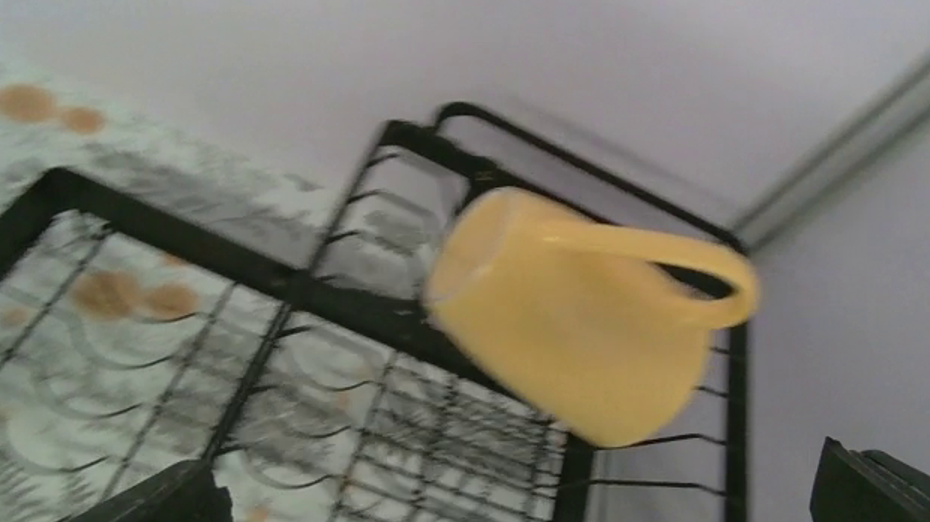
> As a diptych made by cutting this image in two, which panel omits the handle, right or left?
left
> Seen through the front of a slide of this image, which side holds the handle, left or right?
right
